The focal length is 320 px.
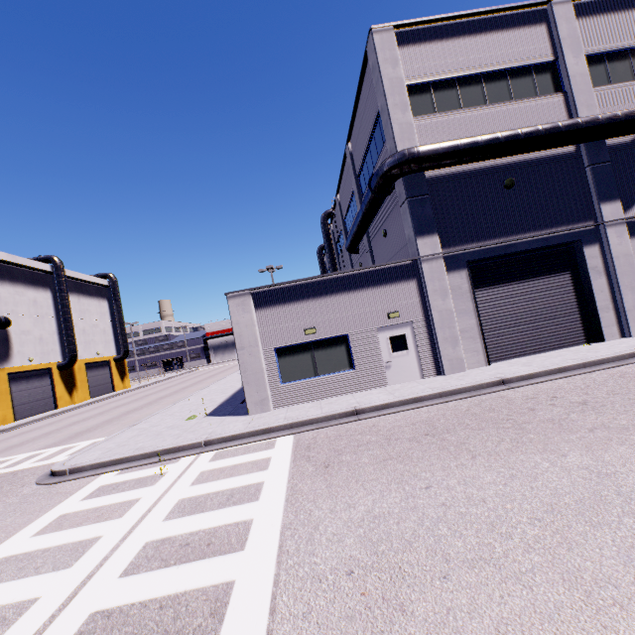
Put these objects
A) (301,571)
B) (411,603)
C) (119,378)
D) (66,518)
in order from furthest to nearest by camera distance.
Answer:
(119,378), (66,518), (301,571), (411,603)

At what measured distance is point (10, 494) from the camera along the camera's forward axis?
371 inches

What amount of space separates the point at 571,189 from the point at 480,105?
208 inches

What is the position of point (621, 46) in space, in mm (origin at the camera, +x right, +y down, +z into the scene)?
(13447, -11999, 14039)

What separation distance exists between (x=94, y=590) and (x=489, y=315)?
1439cm

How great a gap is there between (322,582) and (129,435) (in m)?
12.5

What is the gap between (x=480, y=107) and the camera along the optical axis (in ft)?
44.9

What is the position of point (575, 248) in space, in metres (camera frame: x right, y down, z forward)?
(11.16, -2.98, 13.71)

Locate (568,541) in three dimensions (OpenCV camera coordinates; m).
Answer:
(2.95, 2.63, 3.73)

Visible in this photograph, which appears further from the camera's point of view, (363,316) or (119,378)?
(119,378)

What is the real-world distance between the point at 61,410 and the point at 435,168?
3865 centimetres

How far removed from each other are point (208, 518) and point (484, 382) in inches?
356

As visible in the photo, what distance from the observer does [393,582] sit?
3.63m

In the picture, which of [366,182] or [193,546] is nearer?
[193,546]

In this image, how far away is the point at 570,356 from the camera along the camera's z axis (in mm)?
11883

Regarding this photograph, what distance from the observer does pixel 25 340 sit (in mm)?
31266

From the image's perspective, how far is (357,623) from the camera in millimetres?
3219

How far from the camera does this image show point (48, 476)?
33.6 feet

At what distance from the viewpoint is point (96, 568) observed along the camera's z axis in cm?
500

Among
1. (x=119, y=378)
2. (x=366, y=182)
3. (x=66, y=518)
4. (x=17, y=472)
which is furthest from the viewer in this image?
(x=119, y=378)

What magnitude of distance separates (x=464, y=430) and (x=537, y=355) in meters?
8.01

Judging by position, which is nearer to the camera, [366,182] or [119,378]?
[366,182]

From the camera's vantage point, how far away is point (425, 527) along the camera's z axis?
14.6 feet
